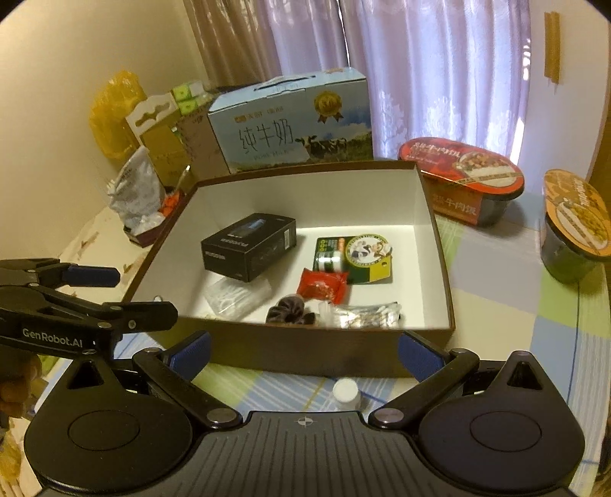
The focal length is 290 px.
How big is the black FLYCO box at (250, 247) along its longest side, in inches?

~5.7 inches.

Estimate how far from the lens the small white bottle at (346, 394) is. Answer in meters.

~0.246 meters.

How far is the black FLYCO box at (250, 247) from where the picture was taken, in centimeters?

~34.3 centimeters.

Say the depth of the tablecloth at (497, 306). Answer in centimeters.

~30.3 centimeters.

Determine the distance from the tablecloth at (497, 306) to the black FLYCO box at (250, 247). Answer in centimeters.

~32.2 centimeters.

